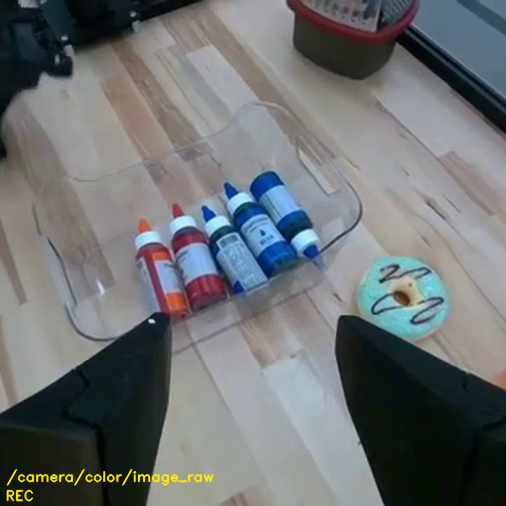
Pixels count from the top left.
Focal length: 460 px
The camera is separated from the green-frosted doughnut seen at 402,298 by 42.8 cm.
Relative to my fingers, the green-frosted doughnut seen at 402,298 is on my right.
